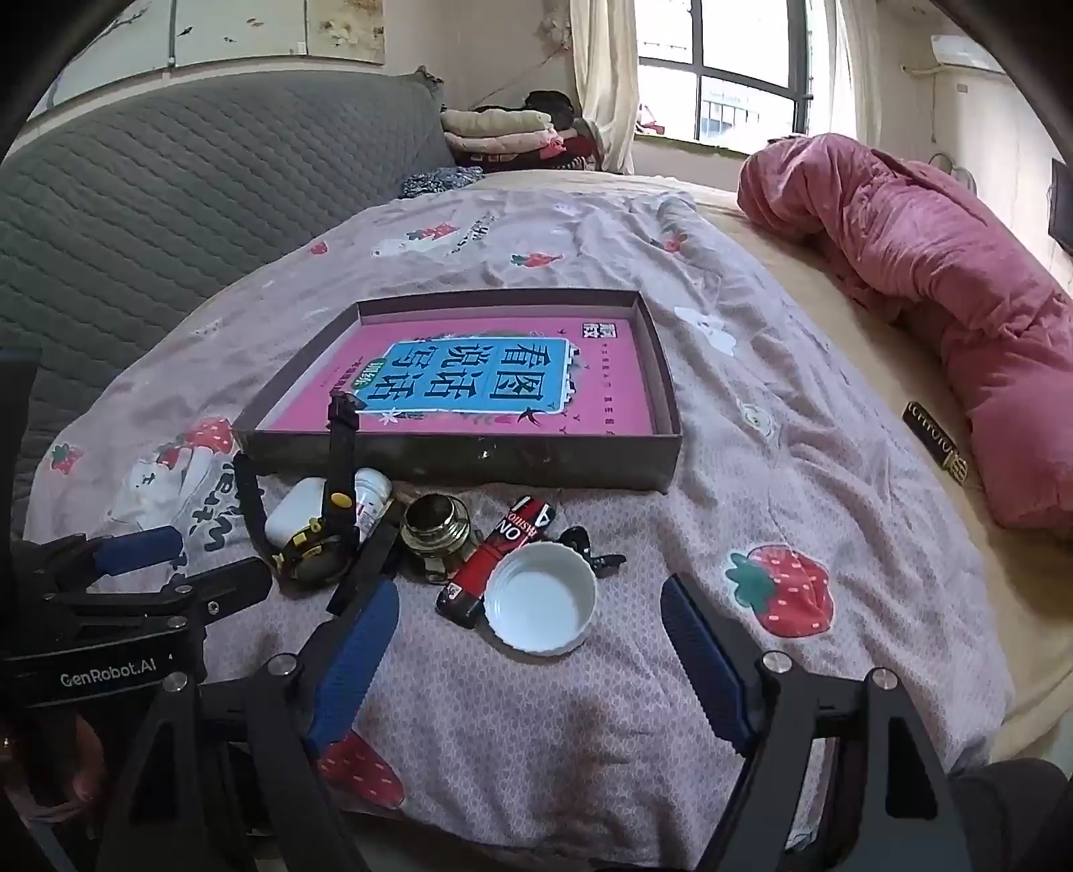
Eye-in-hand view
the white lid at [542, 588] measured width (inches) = 2
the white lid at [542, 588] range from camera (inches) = 7
